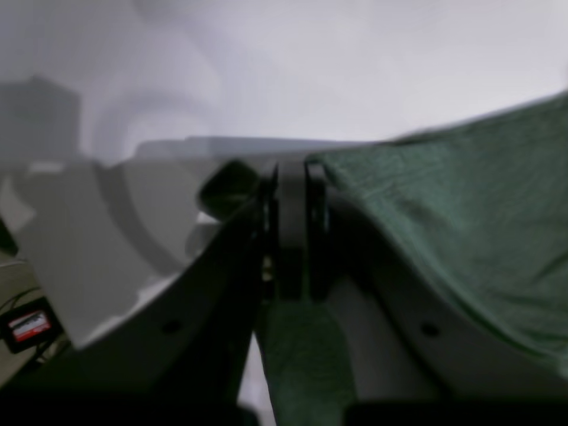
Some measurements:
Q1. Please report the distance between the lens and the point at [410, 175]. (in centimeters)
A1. 22.3 centimeters

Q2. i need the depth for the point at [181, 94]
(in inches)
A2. 7.3 inches

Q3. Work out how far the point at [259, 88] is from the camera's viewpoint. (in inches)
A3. 7.7 inches

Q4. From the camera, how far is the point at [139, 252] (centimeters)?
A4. 19.6 centimeters

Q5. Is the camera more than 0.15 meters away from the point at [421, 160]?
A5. yes

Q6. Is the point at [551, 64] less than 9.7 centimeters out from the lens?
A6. no

